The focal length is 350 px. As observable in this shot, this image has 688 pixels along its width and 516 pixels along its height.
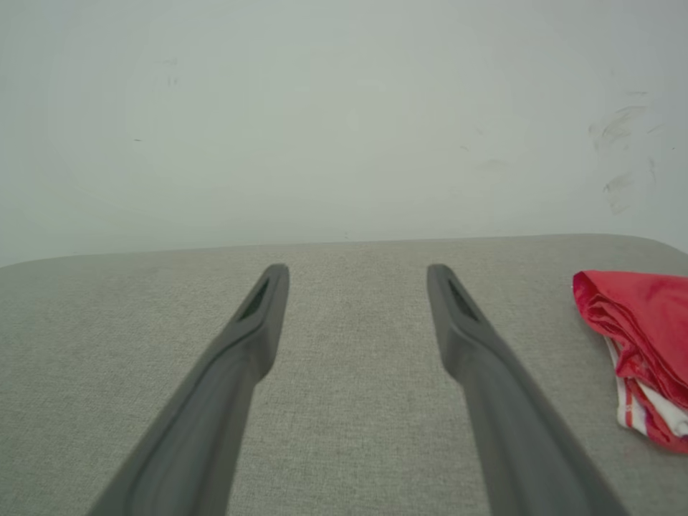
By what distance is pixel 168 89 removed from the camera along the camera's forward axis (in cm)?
61.8

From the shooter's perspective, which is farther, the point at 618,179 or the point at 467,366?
the point at 618,179

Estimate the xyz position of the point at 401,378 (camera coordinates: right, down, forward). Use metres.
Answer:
(0.043, 0.090, 0.259)

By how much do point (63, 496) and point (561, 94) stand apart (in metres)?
0.722

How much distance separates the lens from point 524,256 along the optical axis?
1.348ft

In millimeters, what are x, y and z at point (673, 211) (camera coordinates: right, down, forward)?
(567, -80, 566)

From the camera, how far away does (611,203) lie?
577mm

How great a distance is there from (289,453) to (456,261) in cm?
28.1

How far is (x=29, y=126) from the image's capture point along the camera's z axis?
69.7cm

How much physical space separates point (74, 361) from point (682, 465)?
461mm

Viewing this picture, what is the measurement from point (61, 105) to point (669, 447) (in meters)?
0.967

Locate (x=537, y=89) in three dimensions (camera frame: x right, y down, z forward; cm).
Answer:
(30.1, -26.3, 52.5)

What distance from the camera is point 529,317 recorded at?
1.003 feet

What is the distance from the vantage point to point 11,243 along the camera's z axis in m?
0.847

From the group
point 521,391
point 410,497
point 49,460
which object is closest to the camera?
point 521,391

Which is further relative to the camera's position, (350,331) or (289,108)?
(289,108)

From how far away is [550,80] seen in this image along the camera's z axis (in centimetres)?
51.7

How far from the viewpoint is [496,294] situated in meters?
0.341

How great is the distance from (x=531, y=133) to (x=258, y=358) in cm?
61.6

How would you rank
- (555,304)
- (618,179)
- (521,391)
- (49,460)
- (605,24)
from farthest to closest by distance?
(618,179) > (605,24) > (555,304) > (49,460) > (521,391)

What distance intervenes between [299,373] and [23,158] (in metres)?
0.847

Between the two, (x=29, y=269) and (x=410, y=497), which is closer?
(x=410, y=497)

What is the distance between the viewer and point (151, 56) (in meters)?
0.600
